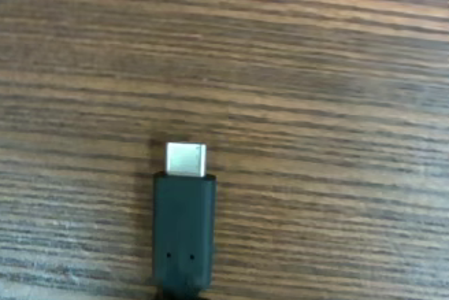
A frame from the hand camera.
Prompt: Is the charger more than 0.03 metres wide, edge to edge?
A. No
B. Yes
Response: A

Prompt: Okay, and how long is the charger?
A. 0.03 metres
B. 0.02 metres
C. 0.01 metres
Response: A

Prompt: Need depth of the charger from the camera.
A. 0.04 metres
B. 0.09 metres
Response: B

